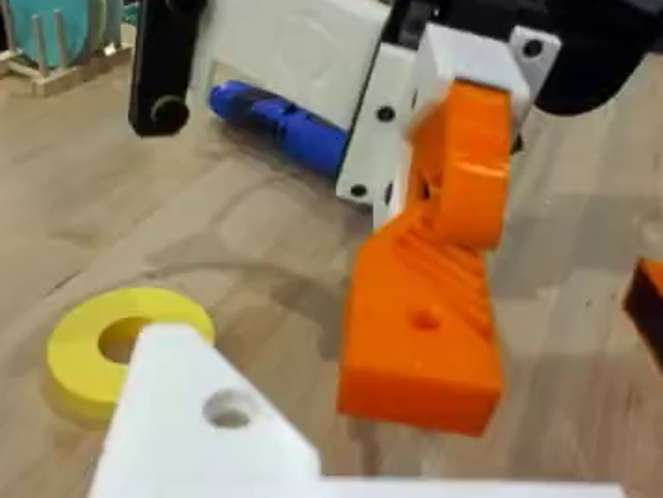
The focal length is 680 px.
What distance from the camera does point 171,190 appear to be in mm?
522

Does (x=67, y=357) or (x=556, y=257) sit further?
(x=556, y=257)

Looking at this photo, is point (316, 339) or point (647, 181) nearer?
point (316, 339)

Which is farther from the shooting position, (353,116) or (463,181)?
(353,116)

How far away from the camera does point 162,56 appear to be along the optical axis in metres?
0.33

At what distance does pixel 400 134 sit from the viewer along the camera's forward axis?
0.908 ft

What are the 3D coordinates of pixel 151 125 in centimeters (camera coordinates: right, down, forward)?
(-9.6, -6.6, 35.8)

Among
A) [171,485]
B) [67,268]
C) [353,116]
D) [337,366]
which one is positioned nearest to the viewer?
[171,485]

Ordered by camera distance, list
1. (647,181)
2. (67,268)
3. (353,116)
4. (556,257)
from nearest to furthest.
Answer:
(353,116), (67,268), (556,257), (647,181)

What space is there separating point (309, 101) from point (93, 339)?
0.18 metres

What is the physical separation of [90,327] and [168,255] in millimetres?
95

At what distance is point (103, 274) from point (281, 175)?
0.574 ft

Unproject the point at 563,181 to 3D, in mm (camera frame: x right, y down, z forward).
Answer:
(196, -57, 576)

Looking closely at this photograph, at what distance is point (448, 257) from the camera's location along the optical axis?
203 millimetres

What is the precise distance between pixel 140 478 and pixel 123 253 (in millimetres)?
357

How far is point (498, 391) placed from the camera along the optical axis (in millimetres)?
165

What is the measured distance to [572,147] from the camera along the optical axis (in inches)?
24.73

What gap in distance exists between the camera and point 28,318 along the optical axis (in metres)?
0.40

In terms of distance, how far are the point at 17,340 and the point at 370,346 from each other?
28.7 centimetres

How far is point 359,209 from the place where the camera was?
0.52m

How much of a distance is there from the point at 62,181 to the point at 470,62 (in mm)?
387

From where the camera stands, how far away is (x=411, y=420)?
0.17m

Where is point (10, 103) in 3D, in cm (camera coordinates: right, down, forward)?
(-30.1, -13.7, 62.6)
